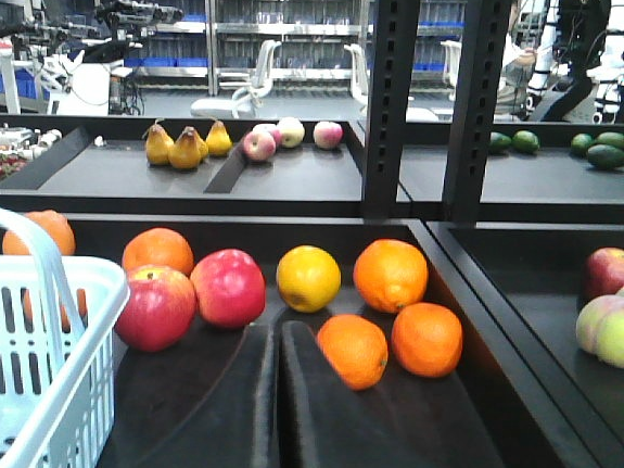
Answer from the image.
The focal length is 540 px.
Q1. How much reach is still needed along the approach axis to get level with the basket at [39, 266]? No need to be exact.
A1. The approach depth from the fingertips to the basket at [39, 266] is about 0.19 metres.

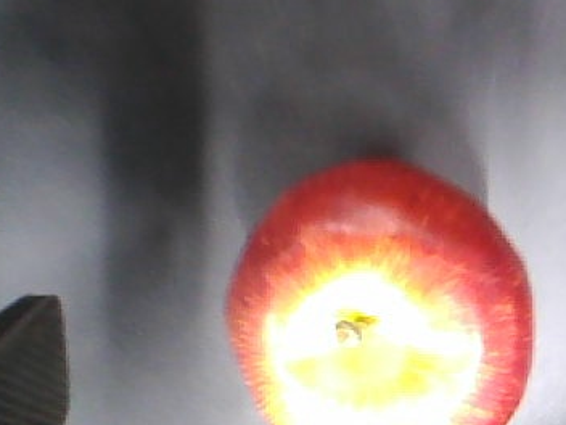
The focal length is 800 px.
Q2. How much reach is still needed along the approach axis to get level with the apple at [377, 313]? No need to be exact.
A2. The approach depth from the fingertips to the apple at [377, 313] is about 0.04 metres.

